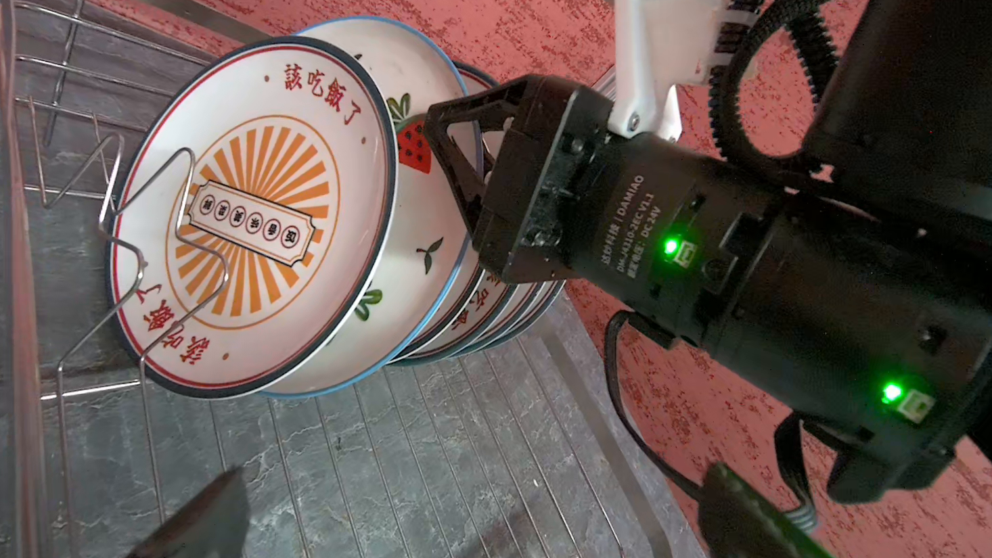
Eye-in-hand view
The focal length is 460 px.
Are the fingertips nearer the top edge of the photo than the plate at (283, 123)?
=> no
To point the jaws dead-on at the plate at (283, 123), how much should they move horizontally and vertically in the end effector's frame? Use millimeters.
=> 103 to the left and 24 up
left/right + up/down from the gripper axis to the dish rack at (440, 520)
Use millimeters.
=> 21 to the left and 230 down
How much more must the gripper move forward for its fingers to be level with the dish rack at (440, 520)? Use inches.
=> 5.7
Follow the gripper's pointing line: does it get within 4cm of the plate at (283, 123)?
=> no
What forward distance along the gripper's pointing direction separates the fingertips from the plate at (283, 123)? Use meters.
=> 0.193
